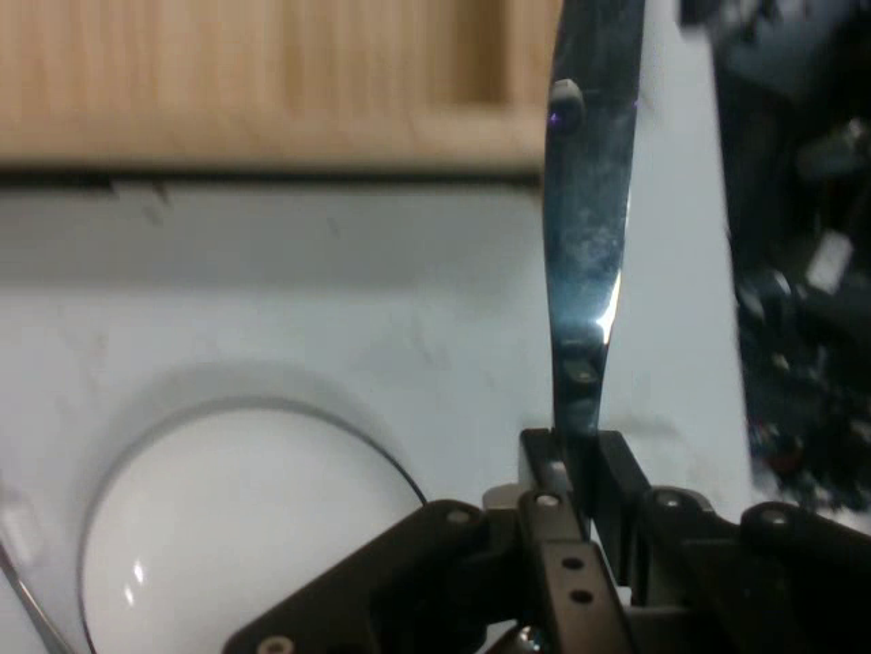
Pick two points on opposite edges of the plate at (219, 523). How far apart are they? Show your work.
Actual span: about 15.9 cm
Edge pixels: (83, 615), (346, 422)
Span in the image = sqrt((346 - 83)^2 + (615 - 422)^2) = 326 px
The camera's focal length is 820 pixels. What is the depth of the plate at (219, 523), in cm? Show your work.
Depth = focal length * actual span / span in the image = 820 * 15.9 / 326 = 40.0 cm
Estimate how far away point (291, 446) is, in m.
0.411
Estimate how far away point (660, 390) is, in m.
0.404
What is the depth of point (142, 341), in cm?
41.2
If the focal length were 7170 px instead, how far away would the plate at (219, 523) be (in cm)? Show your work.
Depth = focal length * actual span / span in the image = 7170 * 15.9 / 326 = 349.7 cm
